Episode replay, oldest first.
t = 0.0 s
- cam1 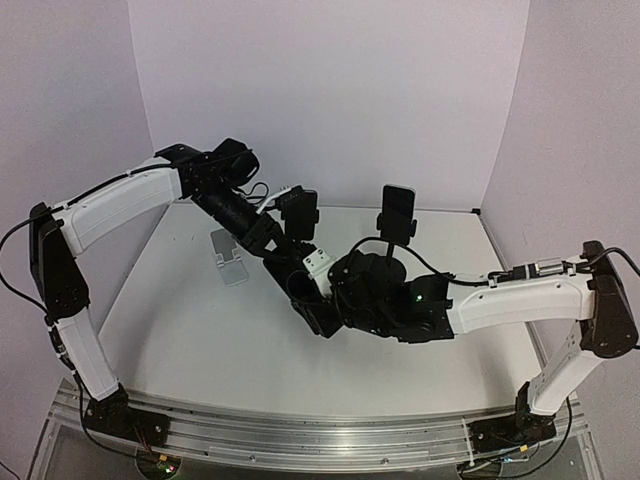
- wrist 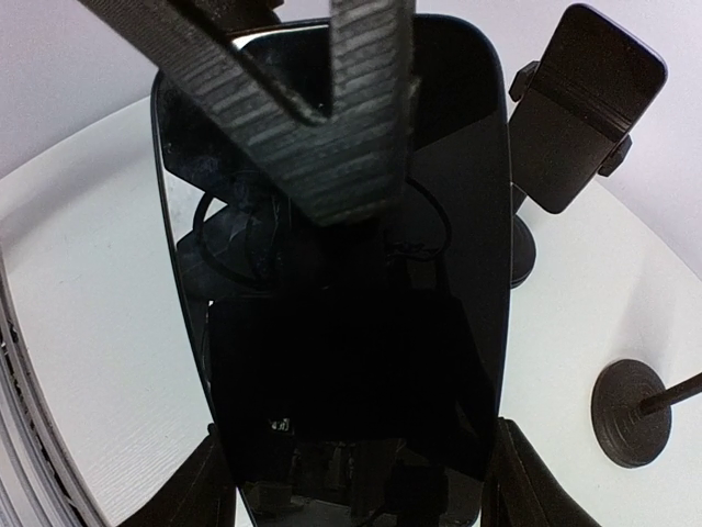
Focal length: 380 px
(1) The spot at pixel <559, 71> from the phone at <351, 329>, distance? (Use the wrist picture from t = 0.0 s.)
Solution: About 8.4 inches
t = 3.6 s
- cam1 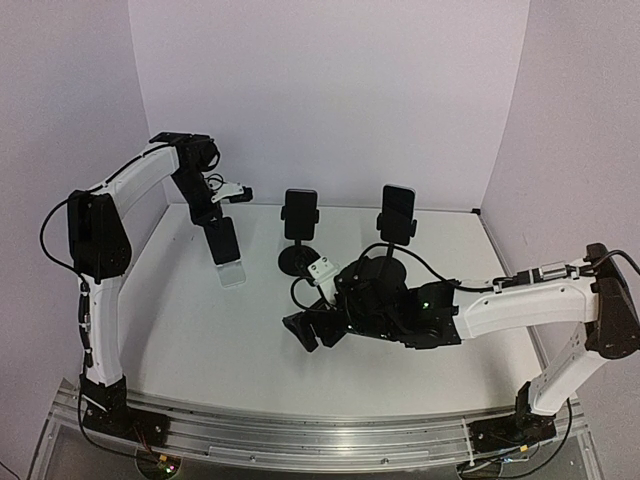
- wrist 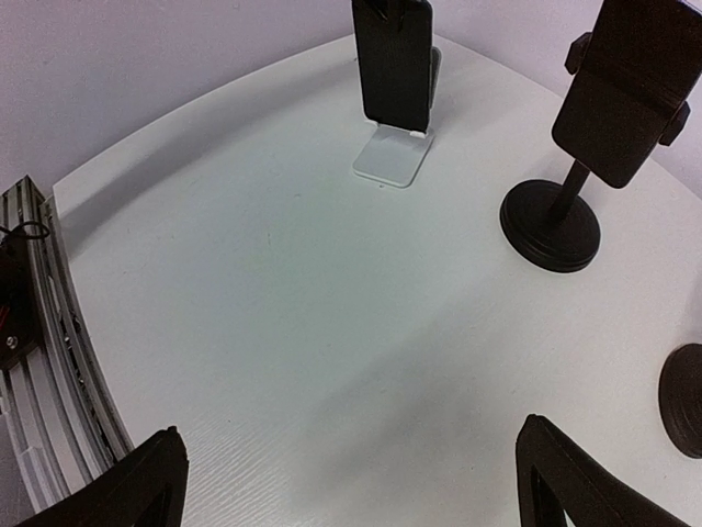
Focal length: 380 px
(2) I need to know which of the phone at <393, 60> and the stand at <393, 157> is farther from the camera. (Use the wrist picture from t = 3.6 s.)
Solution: The stand
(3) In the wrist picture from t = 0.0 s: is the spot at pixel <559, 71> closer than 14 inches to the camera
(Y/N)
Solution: Y
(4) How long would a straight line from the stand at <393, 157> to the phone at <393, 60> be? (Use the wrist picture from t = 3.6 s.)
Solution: About 4.6 inches
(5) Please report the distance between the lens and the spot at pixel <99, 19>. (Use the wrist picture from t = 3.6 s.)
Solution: About 13.7 inches
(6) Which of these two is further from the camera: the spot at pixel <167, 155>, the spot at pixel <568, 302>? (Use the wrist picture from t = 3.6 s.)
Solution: The spot at pixel <167, 155>
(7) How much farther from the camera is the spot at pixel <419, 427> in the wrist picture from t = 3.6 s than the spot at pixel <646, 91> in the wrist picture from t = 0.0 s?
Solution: 4.1 inches
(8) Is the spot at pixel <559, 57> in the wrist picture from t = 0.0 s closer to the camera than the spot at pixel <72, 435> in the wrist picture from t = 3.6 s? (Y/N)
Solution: Y
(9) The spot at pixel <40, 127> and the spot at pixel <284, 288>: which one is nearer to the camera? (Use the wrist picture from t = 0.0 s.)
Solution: The spot at pixel <284, 288>
